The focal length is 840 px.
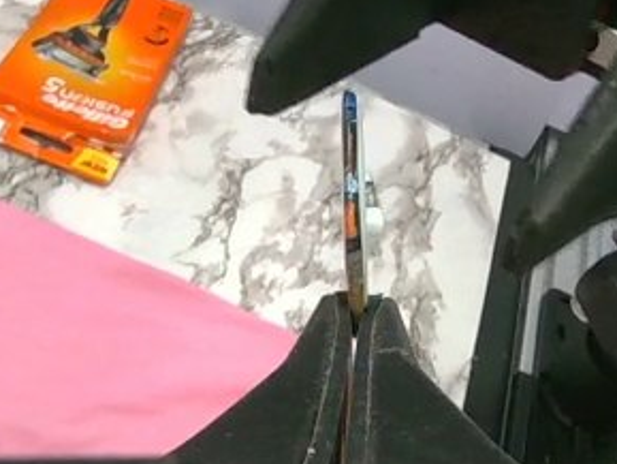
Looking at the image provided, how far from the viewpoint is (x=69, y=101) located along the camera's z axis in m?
0.593

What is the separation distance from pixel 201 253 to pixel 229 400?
4.50 inches

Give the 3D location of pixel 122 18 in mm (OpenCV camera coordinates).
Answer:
(-145, -168, 671)

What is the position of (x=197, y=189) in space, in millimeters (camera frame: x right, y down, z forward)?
(-78, -31, 607)

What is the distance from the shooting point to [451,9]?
0.714 feet

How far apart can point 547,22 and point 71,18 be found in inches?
20.39

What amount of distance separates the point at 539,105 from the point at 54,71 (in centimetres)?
43.8

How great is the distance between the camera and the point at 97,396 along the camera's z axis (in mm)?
477

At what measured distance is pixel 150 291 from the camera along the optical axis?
0.531m

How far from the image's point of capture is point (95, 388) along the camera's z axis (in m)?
0.479

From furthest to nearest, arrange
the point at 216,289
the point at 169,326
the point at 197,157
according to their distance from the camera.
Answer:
the point at 197,157, the point at 216,289, the point at 169,326

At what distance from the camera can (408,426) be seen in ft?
0.290

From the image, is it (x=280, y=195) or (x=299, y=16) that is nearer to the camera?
(x=299, y=16)

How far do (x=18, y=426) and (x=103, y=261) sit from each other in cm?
11.9

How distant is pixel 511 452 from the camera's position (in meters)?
0.537

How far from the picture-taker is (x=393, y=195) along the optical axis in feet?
2.204

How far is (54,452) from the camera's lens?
0.449 meters

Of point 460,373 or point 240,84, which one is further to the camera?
point 240,84

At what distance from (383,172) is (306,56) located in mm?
515

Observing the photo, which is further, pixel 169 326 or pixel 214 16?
pixel 214 16

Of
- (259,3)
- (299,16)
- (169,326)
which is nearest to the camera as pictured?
(299,16)

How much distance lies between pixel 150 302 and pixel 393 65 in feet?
1.221

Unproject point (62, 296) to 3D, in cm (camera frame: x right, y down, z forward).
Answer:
(-14.4, 3.8, 51.2)
